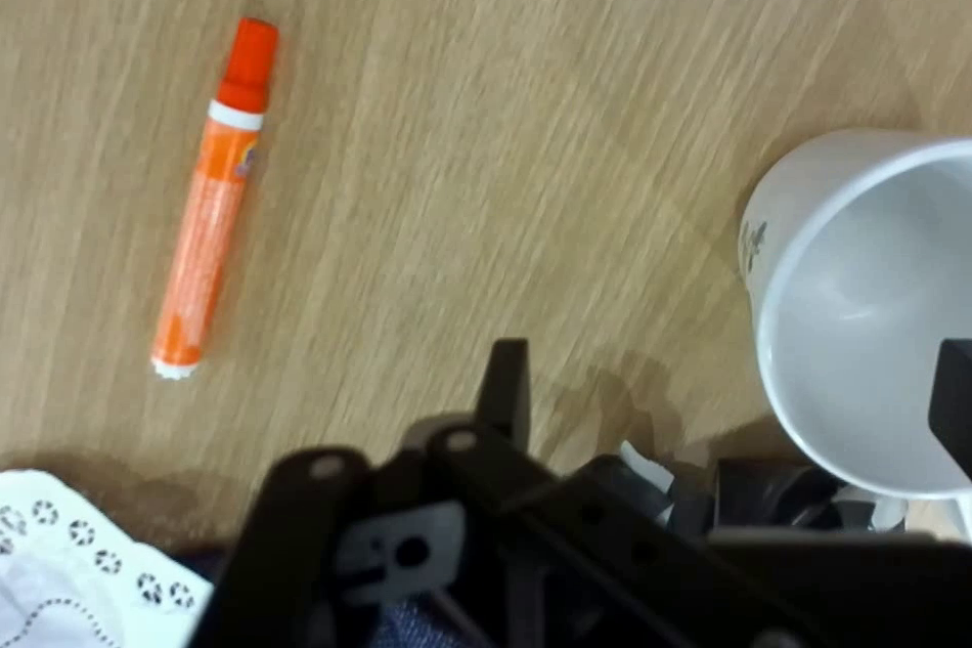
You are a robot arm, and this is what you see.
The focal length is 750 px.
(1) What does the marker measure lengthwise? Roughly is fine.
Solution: approximately 129 mm
